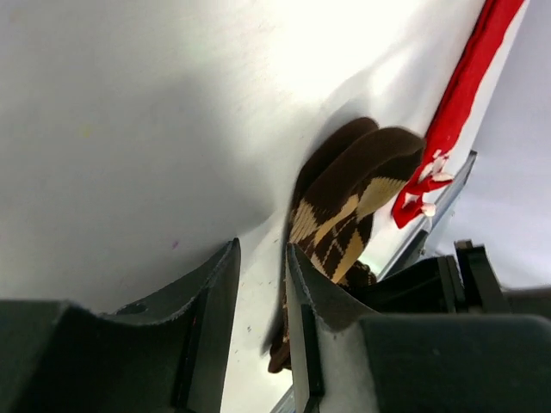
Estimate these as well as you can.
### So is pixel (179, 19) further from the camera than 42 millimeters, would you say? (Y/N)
Y.

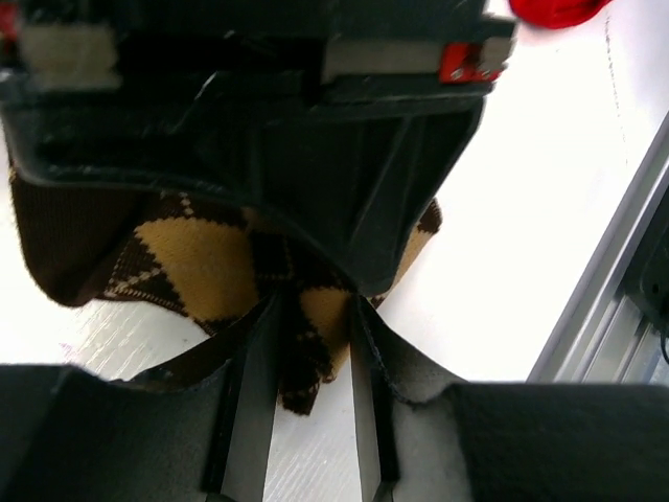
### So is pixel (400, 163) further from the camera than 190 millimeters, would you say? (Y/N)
N.

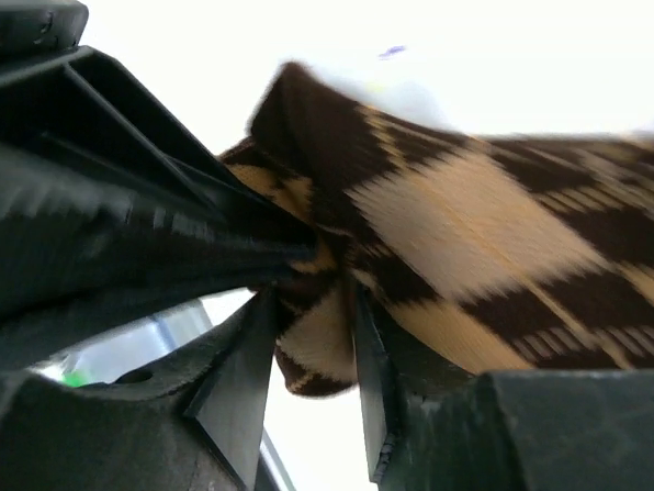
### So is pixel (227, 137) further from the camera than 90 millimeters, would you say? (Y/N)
Y.

